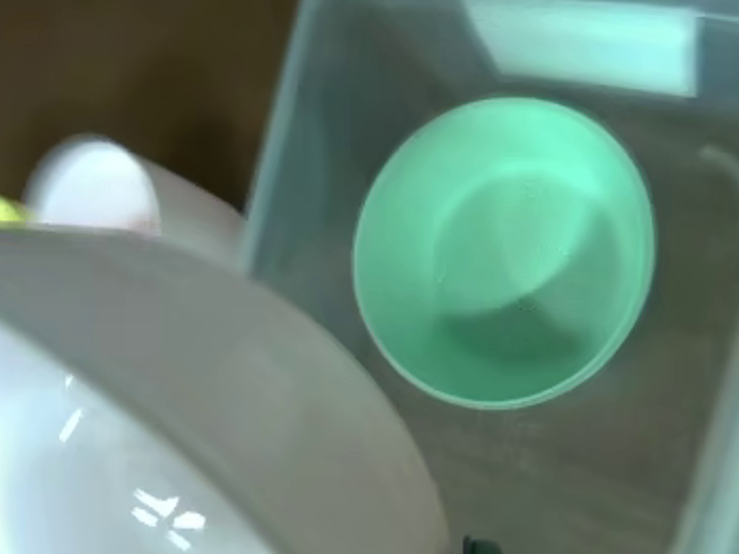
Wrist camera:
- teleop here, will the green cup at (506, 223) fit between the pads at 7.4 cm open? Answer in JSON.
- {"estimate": false}
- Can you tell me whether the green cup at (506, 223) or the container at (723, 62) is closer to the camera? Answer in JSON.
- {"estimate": "container"}
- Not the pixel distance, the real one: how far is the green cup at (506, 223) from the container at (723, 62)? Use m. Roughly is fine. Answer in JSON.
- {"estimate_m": 0.12}
